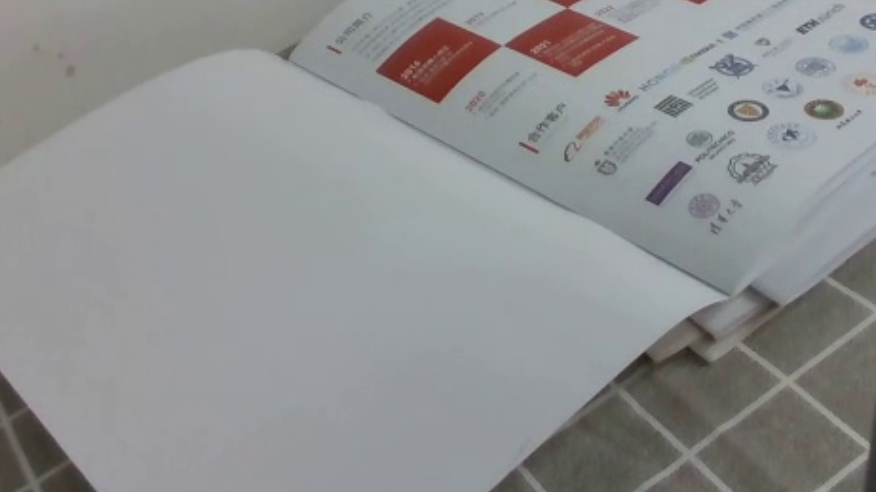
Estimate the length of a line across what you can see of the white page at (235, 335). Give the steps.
Actual size ≈ 20.6 cm
Edge pixels: (78, 463), (458, 154)
Size in the image = √((458 - 78)² + (463 - 154)²) = 490 px
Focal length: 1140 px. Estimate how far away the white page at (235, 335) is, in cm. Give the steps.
Depth = focal length × actual size / size in the image = 1140 × 20.6 / 490 = 47.9 cm
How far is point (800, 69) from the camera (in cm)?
52.7
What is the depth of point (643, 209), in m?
0.47
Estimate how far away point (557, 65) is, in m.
0.55
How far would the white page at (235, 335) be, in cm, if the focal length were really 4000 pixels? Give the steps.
Depth = focal length × actual size / size in the image = 4000 × 20.6 / 490 = 168.2 cm
